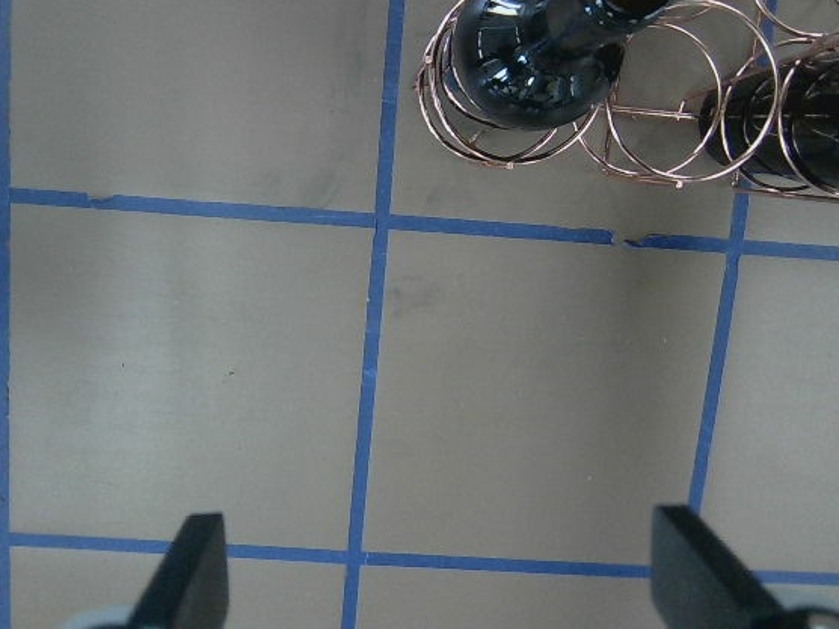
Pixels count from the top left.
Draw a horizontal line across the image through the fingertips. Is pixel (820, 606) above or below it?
Below.
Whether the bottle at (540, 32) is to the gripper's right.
Yes.
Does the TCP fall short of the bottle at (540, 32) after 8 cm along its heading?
Yes.
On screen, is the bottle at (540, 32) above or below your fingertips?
Above.
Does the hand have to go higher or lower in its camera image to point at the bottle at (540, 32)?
Up.
